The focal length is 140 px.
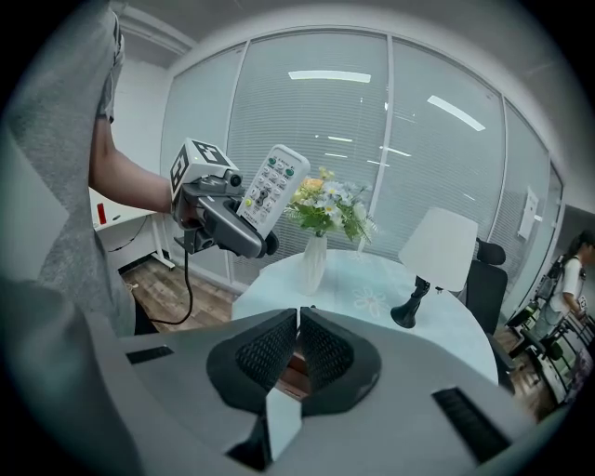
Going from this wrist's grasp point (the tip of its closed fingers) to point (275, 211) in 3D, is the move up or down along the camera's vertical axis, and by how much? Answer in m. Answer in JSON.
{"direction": "up", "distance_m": 0.082}

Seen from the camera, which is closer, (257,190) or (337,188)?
(257,190)

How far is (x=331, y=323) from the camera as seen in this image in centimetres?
8.3

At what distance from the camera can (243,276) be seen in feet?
4.261

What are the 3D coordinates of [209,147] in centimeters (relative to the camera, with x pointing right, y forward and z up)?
(-13.7, 17.4, 14.2)

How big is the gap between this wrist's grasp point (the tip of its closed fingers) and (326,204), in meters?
0.217

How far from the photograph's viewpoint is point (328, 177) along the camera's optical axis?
37.9 cm

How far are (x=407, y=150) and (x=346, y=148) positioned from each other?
0.378 m

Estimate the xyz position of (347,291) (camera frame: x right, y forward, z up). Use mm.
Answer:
(189, 503, -203)

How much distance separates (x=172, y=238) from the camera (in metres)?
1.465

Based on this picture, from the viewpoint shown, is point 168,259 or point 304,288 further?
point 168,259

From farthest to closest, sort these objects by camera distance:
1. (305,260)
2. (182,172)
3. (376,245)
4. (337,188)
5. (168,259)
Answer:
(168,259), (376,245), (305,260), (337,188), (182,172)

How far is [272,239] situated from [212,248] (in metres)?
1.403

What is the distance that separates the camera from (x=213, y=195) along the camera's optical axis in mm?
162

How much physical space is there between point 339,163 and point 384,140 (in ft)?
1.012

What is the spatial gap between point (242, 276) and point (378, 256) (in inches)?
47.48

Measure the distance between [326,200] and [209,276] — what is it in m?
1.641

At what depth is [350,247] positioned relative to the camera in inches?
36.42

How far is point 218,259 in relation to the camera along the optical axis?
4.348ft

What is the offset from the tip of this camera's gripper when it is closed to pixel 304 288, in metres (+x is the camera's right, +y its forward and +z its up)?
(0.029, 0.346, -0.114)

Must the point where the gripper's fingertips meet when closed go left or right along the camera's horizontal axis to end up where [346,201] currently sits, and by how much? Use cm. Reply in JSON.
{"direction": "right", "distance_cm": 11.4}

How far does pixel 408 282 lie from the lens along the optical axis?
1.906 feet

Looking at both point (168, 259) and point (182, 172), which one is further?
point (168, 259)

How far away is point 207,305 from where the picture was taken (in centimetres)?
109.4

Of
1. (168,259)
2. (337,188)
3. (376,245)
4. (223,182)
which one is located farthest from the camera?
(168,259)

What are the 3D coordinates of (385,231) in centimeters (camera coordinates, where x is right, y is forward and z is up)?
(56.5, 82.1, 5.0)

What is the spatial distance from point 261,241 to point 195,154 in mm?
141
